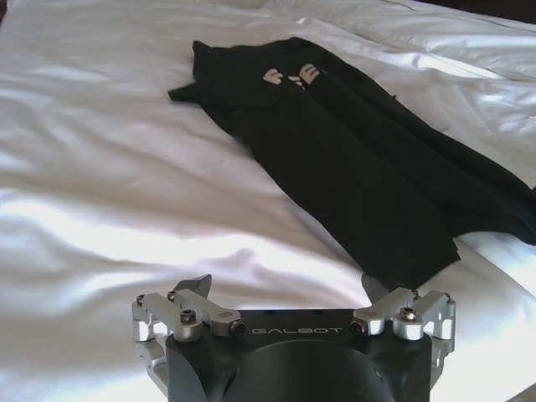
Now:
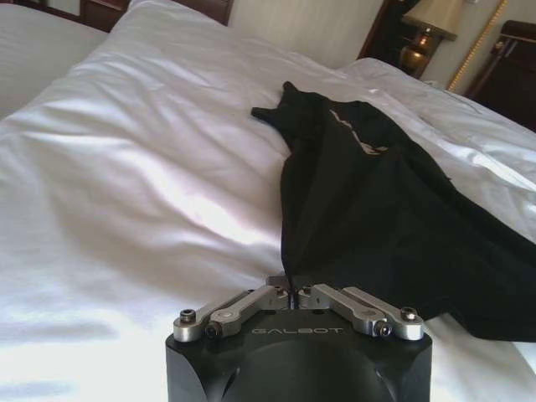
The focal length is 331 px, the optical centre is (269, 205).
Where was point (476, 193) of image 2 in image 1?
[426, 103]
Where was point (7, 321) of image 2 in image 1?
out of view
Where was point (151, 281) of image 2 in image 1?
[62, 360]
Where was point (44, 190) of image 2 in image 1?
out of view
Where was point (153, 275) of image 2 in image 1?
[65, 351]
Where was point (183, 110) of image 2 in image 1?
[80, 122]
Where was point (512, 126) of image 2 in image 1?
[449, 14]
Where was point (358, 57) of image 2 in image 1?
out of view
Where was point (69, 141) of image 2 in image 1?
out of view
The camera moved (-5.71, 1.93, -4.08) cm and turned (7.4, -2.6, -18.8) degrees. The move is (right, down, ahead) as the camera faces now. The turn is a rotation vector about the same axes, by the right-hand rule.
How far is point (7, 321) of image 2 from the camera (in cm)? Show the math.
Same point in image 1: out of view, so can't triangulate
Estimated depth ≈ 17.4 cm
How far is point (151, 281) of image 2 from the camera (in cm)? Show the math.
Same point in image 1: (62, 360)
Lens distortion: small
Without the rotation = (62, 360) rotated by (-7.4, 2.6, 18.8) degrees = (25, 332)
Parallax in x = 25 − 151 = -126 px
Pixels from centre = 25 − 269 = -244 px
Depth = (focal length × move right − pixels from centre × move ahead) / parallax = (331 × (-5.71) − (-244) × (-4.08)) / (-126) = (-1890.01 − 995.52) / (-126) = -2885.53 / (-126) = 22.9 cm
